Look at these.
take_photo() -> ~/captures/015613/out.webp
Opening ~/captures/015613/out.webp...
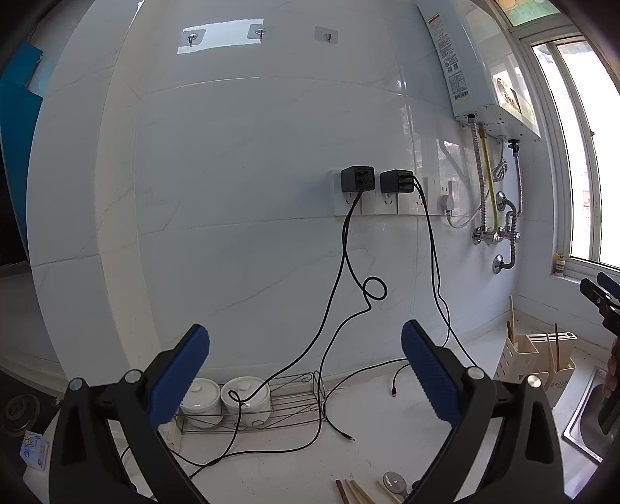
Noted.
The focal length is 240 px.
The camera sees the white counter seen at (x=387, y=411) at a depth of 42 centimeters.
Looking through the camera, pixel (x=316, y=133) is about 41 centimeters away.
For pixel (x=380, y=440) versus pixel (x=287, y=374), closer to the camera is pixel (x=380, y=440).
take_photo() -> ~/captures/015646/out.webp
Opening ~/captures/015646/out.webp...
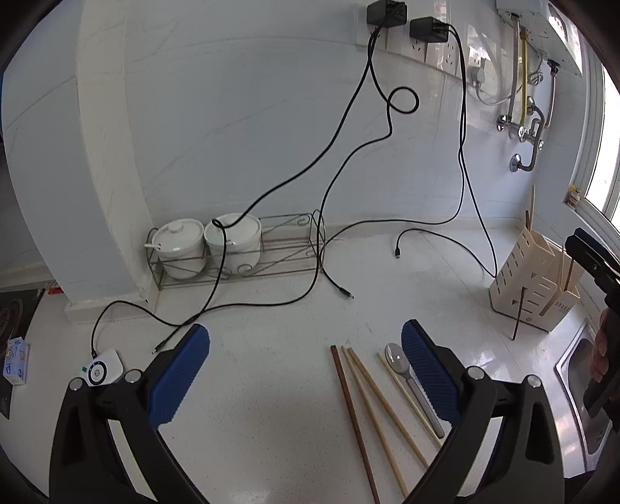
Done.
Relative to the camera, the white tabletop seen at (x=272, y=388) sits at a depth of 27 centimeters.
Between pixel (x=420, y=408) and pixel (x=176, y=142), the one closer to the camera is pixel (x=420, y=408).
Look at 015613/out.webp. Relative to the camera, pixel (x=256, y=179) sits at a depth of 41 centimeters.
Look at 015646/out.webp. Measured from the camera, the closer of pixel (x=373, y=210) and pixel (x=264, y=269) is pixel (x=264, y=269).
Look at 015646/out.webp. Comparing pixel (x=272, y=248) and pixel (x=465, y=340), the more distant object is pixel (x=272, y=248).
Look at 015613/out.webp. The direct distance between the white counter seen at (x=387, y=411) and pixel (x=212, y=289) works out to 44 centimeters.
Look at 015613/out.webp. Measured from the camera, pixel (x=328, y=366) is 51 centimeters away.
